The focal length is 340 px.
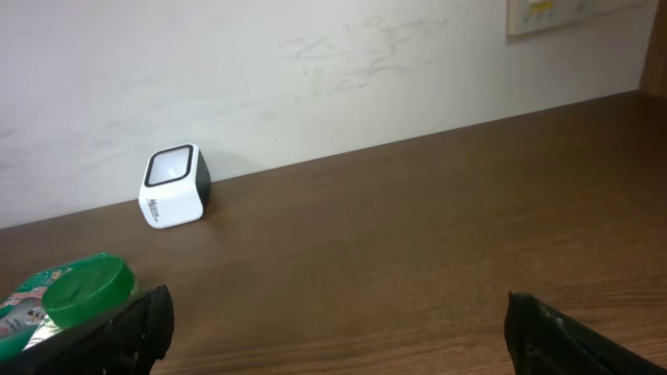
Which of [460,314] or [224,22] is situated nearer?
[460,314]

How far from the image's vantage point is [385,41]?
55.4cm

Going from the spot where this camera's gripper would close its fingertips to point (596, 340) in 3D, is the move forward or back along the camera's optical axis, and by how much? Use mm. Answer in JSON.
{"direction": "back", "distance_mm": 29}

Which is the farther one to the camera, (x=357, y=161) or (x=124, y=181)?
(x=124, y=181)

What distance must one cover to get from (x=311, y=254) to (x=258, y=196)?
19.6 centimetres

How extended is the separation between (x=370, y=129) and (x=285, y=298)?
37.4cm

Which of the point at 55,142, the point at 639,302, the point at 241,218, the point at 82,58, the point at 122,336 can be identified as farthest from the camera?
the point at 55,142

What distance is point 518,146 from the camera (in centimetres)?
52.0

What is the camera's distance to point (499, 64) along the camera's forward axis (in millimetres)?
581

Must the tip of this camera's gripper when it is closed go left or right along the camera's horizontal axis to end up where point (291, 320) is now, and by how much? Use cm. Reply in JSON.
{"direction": "left", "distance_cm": 3.7}

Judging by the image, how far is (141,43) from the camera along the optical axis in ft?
1.750

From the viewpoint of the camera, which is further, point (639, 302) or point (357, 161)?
point (357, 161)

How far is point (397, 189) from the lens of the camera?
0.483m

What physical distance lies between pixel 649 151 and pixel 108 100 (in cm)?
80.9

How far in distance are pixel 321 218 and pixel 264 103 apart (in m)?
0.250

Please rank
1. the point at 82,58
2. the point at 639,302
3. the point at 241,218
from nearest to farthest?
the point at 639,302
the point at 241,218
the point at 82,58

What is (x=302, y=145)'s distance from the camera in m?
0.629

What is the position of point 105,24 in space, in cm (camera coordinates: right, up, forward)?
(-34.8, 25.1, 51.8)

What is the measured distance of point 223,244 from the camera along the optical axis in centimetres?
45.6

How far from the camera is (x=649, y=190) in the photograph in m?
0.369

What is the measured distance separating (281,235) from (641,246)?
0.375m

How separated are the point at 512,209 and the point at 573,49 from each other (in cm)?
38.3

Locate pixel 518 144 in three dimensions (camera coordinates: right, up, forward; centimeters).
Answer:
(29.4, 6.6, 52.6)

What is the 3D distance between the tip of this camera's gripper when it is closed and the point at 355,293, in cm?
24.6

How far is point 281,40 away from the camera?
544mm

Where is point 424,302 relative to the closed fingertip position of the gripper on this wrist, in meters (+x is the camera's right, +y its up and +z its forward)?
(0.084, -0.069, 0.207)

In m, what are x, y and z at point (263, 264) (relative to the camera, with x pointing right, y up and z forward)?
(-0.080, -0.092, 0.400)
